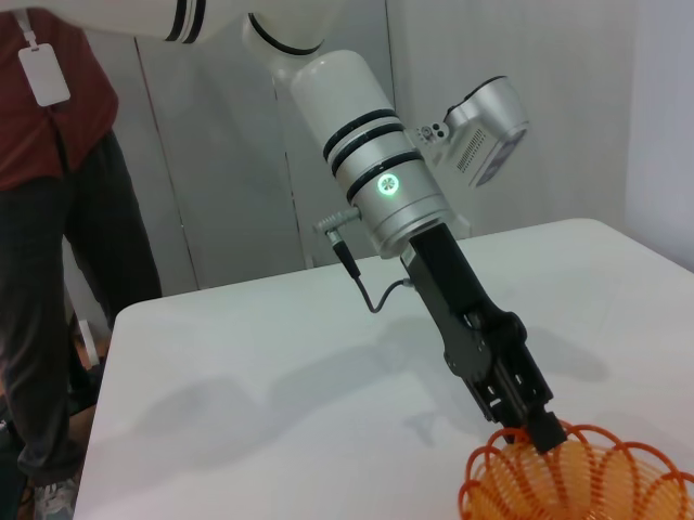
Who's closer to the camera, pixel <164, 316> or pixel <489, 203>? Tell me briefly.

Of pixel <164, 316> and pixel <489, 203>, the one in front from the camera's view is pixel <164, 316>.

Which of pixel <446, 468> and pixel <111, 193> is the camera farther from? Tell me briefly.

Of pixel <446, 468> and pixel <111, 193>, the one sitting further away is pixel <111, 193>.

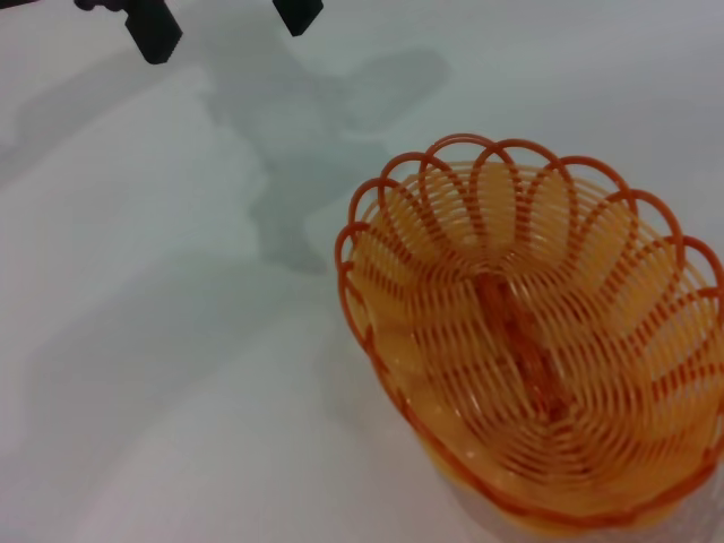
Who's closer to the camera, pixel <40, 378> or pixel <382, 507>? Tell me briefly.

Of pixel <40, 378> and pixel <382, 507>, the one in front from the camera's view is pixel <382, 507>.

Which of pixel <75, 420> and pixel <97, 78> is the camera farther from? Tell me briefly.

Of pixel <75, 420> and pixel <97, 78>, the one sitting further away is pixel <97, 78>.

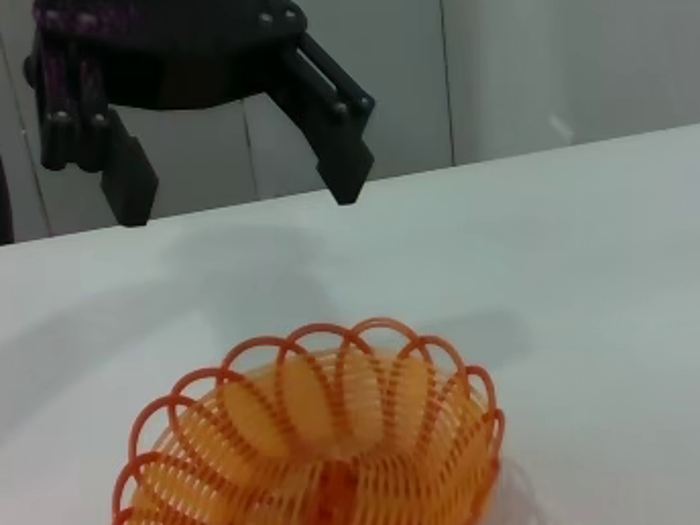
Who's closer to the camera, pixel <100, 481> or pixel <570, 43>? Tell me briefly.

Of pixel <100, 481> and pixel <570, 43>, the one in front from the camera's view is pixel <100, 481>.

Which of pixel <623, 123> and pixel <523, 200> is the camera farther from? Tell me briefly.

Of pixel <623, 123> and pixel <523, 200>, the one sitting further away is pixel <623, 123>.

